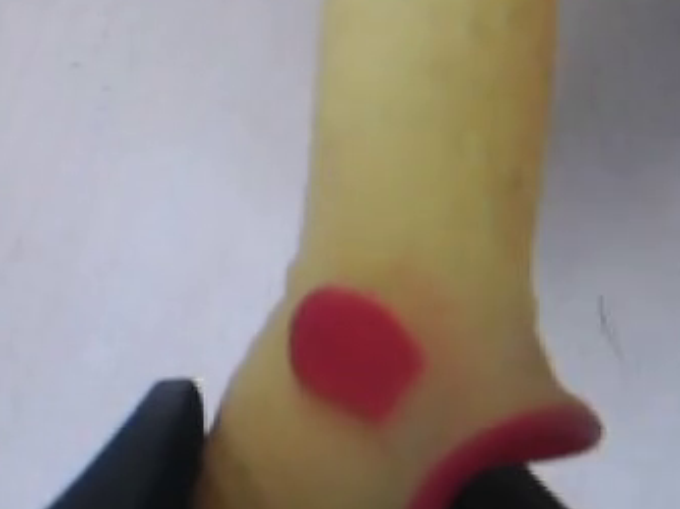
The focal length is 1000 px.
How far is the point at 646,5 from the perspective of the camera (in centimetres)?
16.8

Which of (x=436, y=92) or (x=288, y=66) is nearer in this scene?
(x=436, y=92)

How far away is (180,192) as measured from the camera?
19.1 centimetres

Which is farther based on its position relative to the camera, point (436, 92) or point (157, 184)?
point (157, 184)

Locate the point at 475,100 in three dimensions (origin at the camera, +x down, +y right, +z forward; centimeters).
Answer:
(-1.3, 1.2, 8.7)

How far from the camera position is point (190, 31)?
0.187 metres

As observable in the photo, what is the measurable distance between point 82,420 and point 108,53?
7.3 cm

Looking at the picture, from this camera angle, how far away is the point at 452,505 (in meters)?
0.093

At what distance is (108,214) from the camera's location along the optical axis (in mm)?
195

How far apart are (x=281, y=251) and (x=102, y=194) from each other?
0.038m

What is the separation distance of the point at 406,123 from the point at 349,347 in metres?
0.020

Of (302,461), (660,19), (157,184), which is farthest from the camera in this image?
(157,184)

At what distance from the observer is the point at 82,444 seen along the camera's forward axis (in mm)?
202

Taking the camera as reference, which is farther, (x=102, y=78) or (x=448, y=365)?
(x=102, y=78)

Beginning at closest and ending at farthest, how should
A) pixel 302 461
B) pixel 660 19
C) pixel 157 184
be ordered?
pixel 302 461, pixel 660 19, pixel 157 184

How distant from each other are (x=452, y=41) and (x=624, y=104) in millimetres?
91

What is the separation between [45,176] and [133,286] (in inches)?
1.12

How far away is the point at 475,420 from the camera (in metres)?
0.086

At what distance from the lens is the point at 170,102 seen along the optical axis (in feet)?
0.622

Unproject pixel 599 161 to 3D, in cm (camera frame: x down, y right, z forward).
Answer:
(-1.6, 4.4, 17.2)

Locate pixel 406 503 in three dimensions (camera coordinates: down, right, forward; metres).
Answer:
(0.020, 0.005, 0.084)

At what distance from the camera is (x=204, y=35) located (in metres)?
0.186

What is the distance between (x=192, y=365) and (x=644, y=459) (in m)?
0.083
